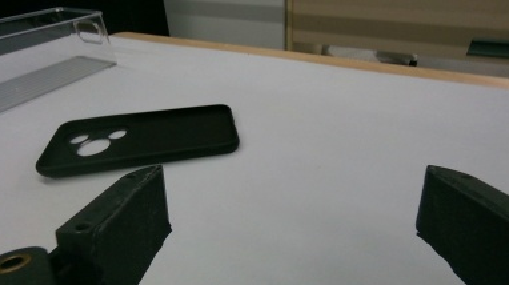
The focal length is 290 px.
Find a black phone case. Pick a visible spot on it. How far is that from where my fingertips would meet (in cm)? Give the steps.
Where the fingertips would meet: at (288, 176), depth ≈ 11.2 cm
Black phone case: at (175, 135), depth ≈ 28.0 cm
Ahead = object depth − fingertip depth = 28.0 − 11.2 = 16.8 cm
Right of the fingertips ≈ -9.7 cm
Down from the fingertips ≈ -3.0 cm
Total distance = √(ahead² + right² + down²) = √(16.8² + (-9.7)² + (-3.0)²) = 19.6 cm
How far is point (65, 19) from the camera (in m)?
0.426
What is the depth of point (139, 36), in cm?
59.4
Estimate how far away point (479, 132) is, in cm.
26.1
